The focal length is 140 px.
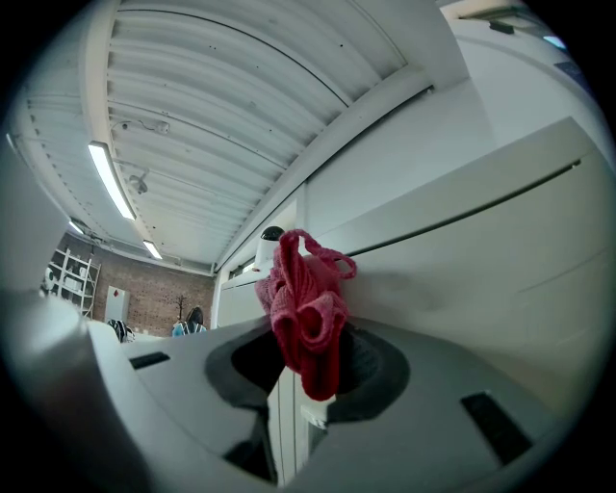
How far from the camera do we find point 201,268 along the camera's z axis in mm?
3771

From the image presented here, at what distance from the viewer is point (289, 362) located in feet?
0.256

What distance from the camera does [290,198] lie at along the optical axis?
3.979 ft

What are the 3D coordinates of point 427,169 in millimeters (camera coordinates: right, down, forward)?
(471, -286, 434)

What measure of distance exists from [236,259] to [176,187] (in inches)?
68.08

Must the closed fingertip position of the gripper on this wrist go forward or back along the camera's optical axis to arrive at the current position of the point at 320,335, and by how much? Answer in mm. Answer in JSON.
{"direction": "back", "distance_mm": 28}

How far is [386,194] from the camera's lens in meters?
0.571

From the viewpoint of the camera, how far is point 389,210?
10.0 centimetres

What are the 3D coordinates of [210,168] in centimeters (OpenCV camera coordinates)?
(-91.2, -69.9, 113.4)

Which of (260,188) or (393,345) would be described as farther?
(260,188)

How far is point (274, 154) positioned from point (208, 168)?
2.169ft

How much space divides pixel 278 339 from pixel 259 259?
23.5 centimetres

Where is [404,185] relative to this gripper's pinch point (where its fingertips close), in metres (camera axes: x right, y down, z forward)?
(0.407, -0.290, 0.401)

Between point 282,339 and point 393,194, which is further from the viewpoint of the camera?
point 393,194

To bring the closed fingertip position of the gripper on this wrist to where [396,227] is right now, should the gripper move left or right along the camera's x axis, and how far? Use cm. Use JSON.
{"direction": "right", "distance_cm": 7.0}

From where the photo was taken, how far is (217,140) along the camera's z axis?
88.9 centimetres

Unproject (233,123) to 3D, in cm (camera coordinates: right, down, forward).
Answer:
(-52.7, -85.4, 79.7)

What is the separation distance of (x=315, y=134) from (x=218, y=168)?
928 millimetres

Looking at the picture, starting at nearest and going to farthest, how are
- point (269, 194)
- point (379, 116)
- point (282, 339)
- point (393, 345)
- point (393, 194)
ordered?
point (393, 345) < point (282, 339) < point (393, 194) < point (379, 116) < point (269, 194)

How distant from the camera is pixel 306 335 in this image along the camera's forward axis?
0.263 ft

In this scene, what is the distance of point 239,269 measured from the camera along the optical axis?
3.304 meters

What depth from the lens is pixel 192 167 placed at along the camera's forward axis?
3.519 feet

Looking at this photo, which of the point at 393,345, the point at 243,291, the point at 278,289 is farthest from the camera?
the point at 243,291

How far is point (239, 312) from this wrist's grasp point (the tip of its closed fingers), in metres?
0.282

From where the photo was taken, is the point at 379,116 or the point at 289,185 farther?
the point at 289,185

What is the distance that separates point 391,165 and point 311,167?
23.01 inches

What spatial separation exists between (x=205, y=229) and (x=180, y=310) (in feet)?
10.306
